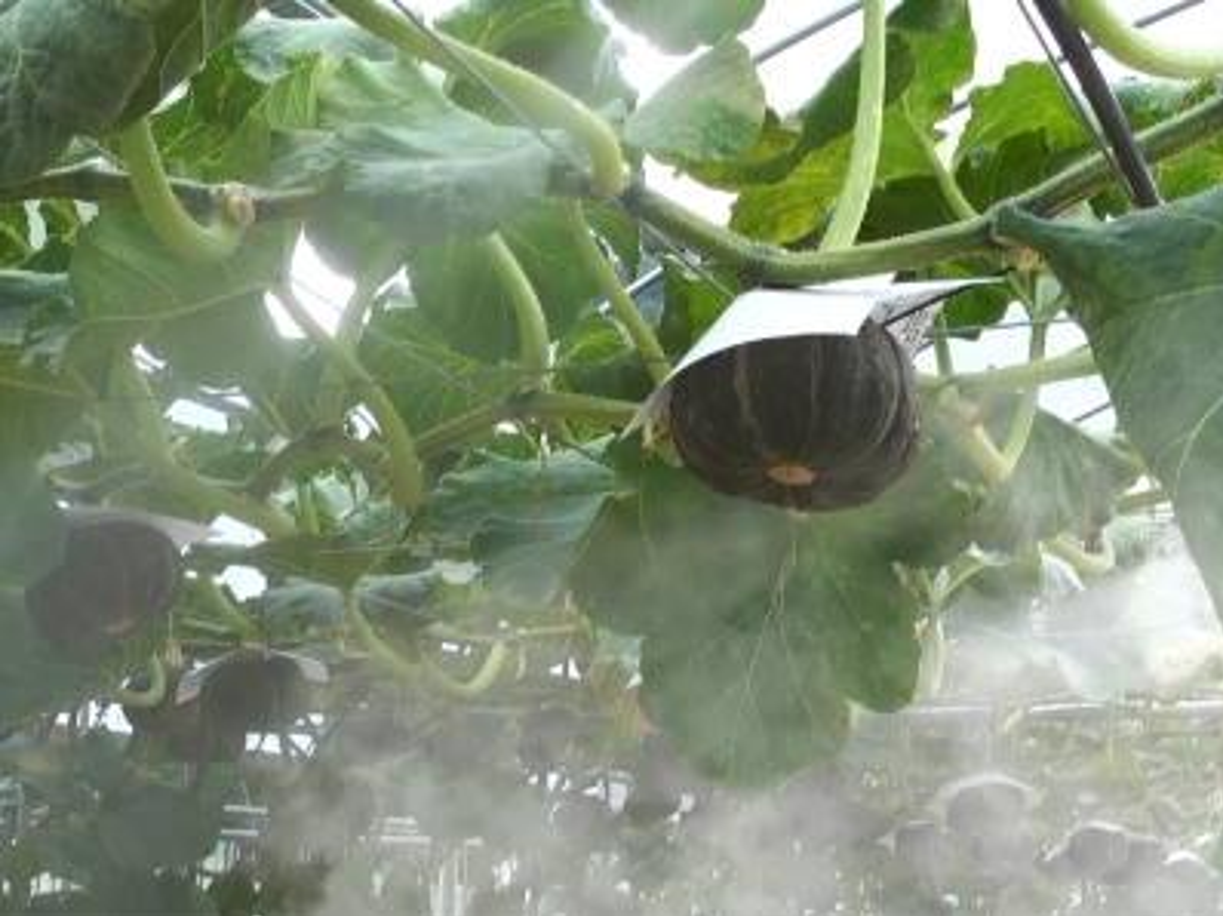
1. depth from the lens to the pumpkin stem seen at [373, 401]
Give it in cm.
201.2
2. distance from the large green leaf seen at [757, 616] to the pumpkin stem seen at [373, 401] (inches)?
13.3
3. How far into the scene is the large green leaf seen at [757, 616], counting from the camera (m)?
2.058
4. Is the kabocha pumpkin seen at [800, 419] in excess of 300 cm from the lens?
no
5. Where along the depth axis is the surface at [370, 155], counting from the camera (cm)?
167.4
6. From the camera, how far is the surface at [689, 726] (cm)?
209.1
